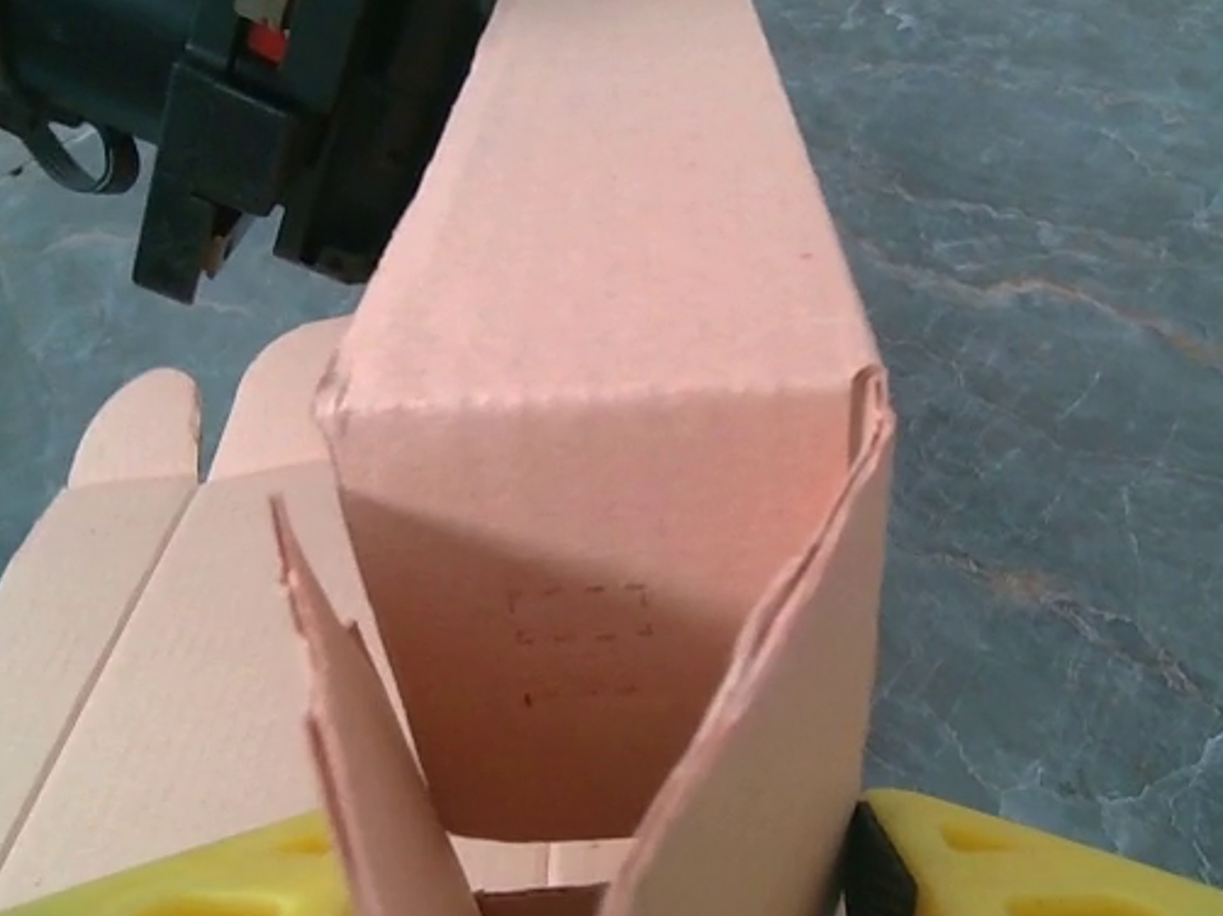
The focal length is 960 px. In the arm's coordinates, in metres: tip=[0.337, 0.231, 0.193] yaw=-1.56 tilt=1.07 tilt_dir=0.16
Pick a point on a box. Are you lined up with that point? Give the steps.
Box: pixel (583, 339)
Going straight down, the gripper lands at: (644, 835)
Error right in the picture ≈ 0.008 m (as if seen from straight overhead; perspective puts the point's pixel left of the landing spot)
Error up in the picture ≈ 0.024 m
Picture right, in the arm's axes = (cos(yaw), sin(yaw)) = (cos(-1.56), sin(-1.56)) = (0.011, -1.000)
Picture up, in the arm's axes = (-sin(yaw), cos(yaw)) = (1.000, 0.011)
Move = error right * picture right + error up * picture up = 0.008 * (0.011, -1.000) + 0.024 * (1.000, 0.011) = (0.024, -0.008) m
Goal = tip + move = (0.337, 0.231) + (0.024, -0.008) = (0.361, 0.223) m
Length of the move = sqrt(0.024^2 + (-0.008)^2) = 0.025 m
Lined up (within 0.02 m)? 0.025 >= 0.02, so no
